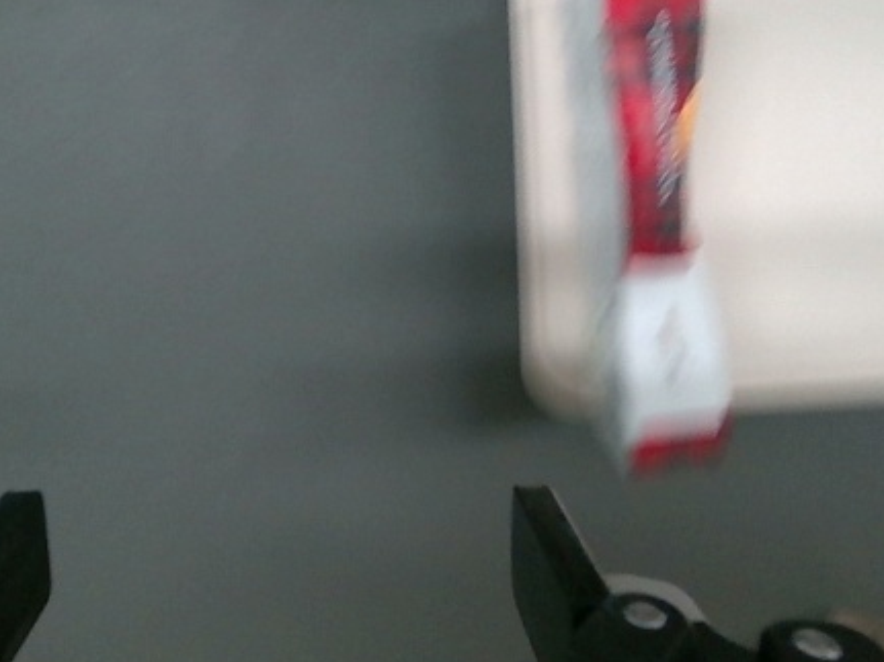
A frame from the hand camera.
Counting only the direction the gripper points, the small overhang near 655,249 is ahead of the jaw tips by 16.0 centimetres.
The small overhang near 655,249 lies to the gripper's right.
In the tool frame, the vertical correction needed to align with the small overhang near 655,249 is 2.2 centimetres up.
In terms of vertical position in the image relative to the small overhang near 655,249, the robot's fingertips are further down.
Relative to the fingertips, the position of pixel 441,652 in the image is lower.
